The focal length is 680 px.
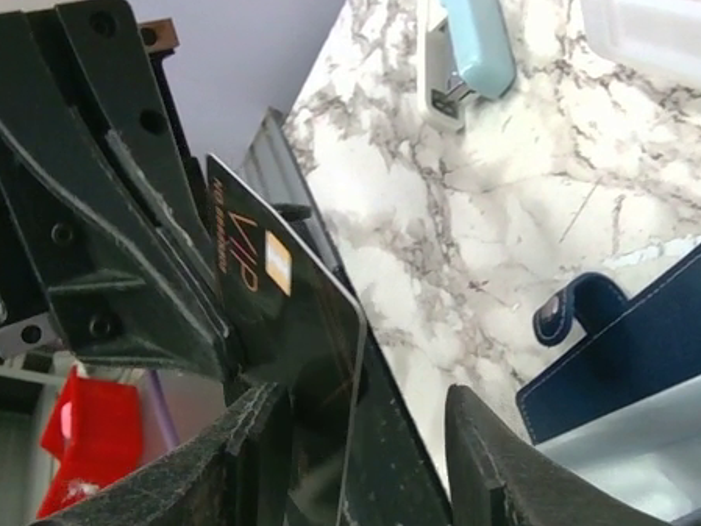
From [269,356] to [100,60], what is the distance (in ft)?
0.352

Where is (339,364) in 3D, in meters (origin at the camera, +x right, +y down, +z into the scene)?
(-0.002, 0.019, 0.123)

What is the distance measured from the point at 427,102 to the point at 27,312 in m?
0.239

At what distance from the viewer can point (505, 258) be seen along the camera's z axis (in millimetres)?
326

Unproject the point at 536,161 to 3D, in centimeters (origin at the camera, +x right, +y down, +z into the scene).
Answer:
(9.0, -4.9, 32.5)

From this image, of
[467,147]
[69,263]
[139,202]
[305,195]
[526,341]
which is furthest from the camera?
[305,195]

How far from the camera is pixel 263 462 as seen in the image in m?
0.108

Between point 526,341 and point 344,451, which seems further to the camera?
point 526,341

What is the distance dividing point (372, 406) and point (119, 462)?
47.2cm

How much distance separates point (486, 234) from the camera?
342mm

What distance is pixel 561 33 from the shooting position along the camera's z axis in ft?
1.110

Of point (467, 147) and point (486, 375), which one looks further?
point (467, 147)

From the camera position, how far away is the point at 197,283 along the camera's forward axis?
0.551 ft

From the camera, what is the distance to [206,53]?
657mm

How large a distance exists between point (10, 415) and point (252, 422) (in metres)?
2.723

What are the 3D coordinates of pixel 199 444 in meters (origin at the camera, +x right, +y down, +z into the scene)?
(-0.024, 0.028, 0.105)

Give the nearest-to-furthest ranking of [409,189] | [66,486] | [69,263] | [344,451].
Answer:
[344,451] → [69,263] → [409,189] → [66,486]

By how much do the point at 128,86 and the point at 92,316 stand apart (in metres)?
0.069

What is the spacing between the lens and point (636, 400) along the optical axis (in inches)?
8.61

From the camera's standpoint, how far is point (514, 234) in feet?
1.065

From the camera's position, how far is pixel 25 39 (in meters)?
0.193

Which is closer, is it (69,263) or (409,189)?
(69,263)

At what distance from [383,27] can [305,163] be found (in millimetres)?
127
